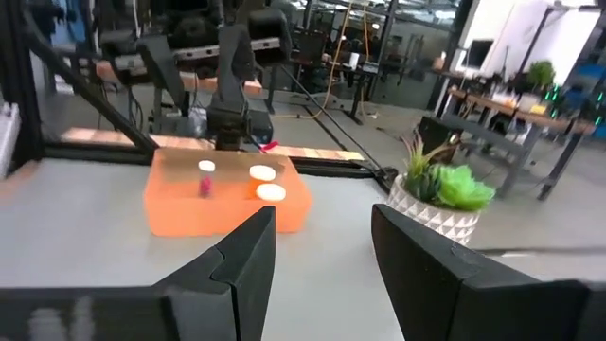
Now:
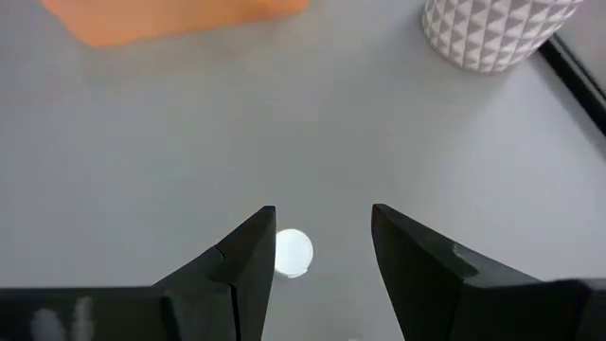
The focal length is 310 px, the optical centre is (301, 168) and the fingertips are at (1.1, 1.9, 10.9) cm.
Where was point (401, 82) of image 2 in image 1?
[366, 275]
